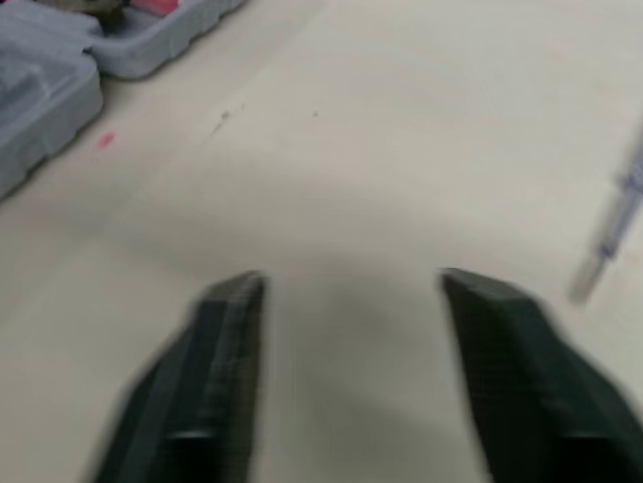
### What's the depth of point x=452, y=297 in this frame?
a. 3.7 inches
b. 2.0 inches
a.

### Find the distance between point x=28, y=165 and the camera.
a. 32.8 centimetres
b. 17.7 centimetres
b.

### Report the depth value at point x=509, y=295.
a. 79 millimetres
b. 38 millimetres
a.

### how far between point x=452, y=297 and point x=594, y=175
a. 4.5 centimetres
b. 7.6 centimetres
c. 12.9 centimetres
c.

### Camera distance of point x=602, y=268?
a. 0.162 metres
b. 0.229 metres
a.

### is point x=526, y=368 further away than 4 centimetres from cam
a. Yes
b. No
a.

